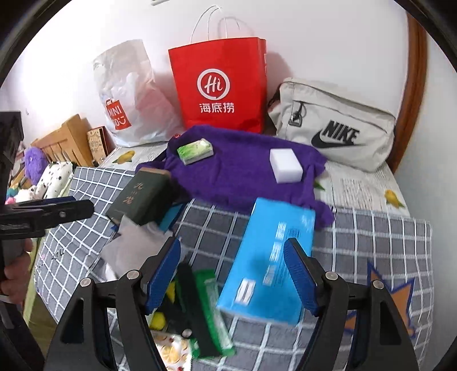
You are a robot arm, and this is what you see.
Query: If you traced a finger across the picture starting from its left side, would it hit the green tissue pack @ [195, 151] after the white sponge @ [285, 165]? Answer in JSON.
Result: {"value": "no"}
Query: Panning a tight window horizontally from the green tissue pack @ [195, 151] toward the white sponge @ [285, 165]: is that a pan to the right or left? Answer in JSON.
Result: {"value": "right"}
